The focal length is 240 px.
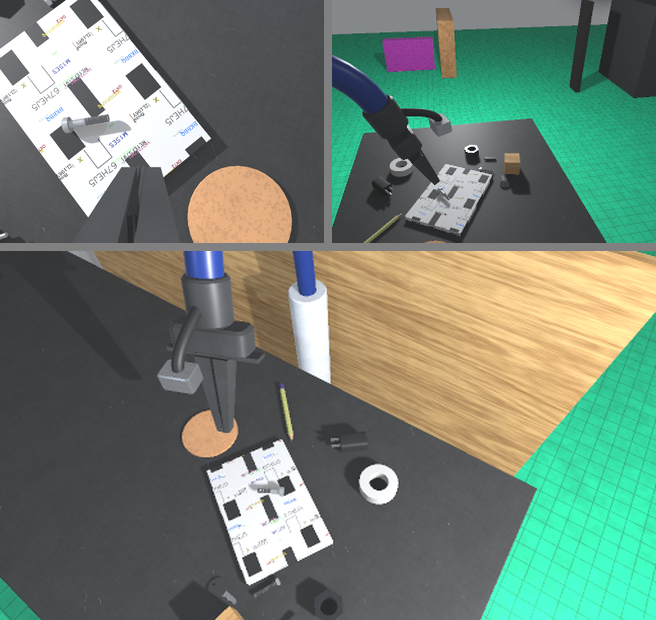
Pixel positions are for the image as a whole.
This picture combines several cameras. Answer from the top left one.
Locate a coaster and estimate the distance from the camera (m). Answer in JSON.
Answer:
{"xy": [239, 216], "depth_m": 0.234}

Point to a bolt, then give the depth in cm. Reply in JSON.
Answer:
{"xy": [82, 122], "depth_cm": 22.7}

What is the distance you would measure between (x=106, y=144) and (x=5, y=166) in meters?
0.11

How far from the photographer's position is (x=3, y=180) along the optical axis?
0.798 ft

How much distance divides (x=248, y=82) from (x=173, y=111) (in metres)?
0.09

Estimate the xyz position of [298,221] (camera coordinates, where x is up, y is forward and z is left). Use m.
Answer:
(-0.100, 0.237, -0.135)

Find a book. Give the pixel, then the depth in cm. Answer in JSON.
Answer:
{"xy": [87, 83], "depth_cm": 24.2}

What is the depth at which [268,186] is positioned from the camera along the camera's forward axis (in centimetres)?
23.7

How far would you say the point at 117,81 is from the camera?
24.1 cm

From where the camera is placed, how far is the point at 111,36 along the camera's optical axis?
0.25 meters

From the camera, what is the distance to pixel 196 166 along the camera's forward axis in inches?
9.57

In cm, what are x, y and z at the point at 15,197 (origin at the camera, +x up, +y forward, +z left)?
(-7.6, 24.2, 14.8)

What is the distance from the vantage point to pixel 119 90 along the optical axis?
9.48 inches

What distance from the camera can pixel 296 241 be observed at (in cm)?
23.6

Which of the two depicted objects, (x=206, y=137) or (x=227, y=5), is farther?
(x=227, y=5)

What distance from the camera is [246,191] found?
0.24 m

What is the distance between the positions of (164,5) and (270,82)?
0.458ft

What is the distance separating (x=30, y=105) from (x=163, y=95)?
135 mm
